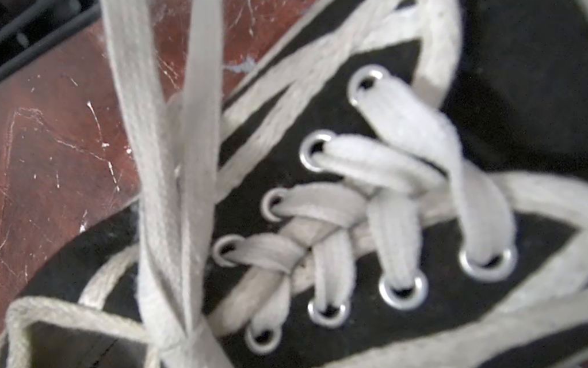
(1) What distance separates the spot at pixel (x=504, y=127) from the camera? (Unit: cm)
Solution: 8.7 centimeters.
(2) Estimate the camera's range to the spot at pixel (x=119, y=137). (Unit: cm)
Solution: 16.5 centimeters.
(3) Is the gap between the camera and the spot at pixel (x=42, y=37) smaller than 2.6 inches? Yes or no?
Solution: No.
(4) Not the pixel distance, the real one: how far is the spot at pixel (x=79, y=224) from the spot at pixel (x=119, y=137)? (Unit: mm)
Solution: 46 millimeters.
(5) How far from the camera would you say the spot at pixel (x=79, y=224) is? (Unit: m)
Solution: 0.171 meters.
